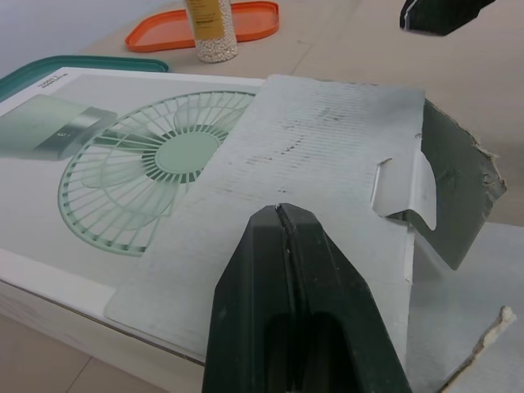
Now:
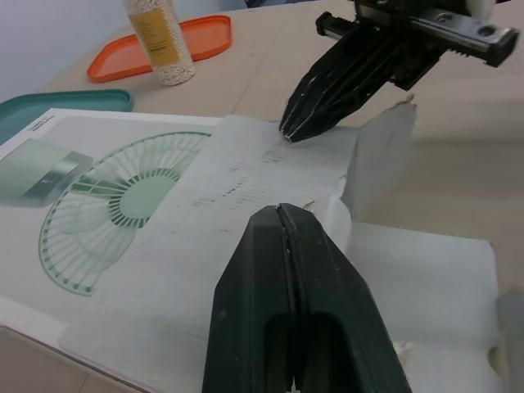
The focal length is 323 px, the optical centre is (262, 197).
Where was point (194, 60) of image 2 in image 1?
[238, 40]
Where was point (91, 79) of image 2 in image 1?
[128, 47]
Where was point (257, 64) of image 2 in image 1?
[304, 52]
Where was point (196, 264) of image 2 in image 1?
hidden
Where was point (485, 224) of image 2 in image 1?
out of view
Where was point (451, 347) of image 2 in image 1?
out of view
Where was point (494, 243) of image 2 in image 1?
out of view
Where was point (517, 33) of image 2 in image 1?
out of view
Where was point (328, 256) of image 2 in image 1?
on the gripper
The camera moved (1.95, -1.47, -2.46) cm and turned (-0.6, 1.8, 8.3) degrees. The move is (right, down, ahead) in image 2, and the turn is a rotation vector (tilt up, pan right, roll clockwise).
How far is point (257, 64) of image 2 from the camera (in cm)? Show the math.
Same point in image 1: (304, 52)
Lens distortion: small
Without the rotation = (304, 52) rotated by (0.6, -1.8, -8.3) degrees = (272, 44)
Shift in y = 44 - 64 = -20 px
Pixels from centre = 44 - 197 = -153 px
Depth = (focal length * move down - pixels from centre * move ahead) / shift = (323 * (-1.47) - (-153) * (-2.46)) / (-20) = (-474.81 - 376.38) / (-20) = -851.19 / (-20) = 42.6 cm
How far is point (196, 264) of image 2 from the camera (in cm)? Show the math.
Same point in image 1: hidden, so can't triangulate
Depth ~ 12.7 cm
